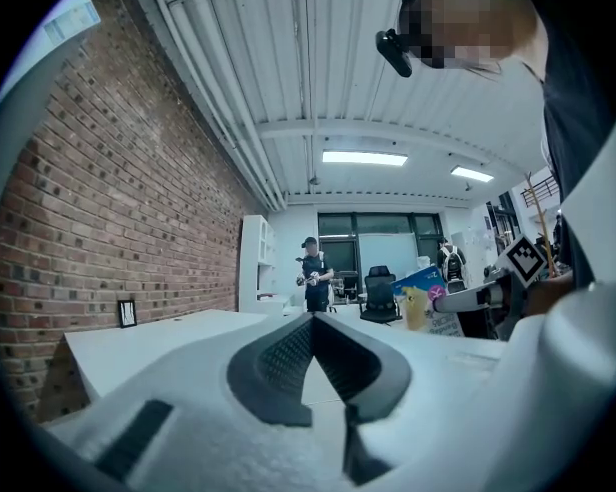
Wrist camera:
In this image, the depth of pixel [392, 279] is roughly two hundred twenty-four centimetres.
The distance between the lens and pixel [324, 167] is two hundred fifty-four centimetres.
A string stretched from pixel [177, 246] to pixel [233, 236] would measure ninety-three centimetres.
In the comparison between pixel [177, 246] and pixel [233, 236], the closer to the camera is pixel [177, 246].
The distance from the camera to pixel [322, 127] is one hundred fifty-two centimetres.
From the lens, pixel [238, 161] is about one hundred eighty-three centimetres away.
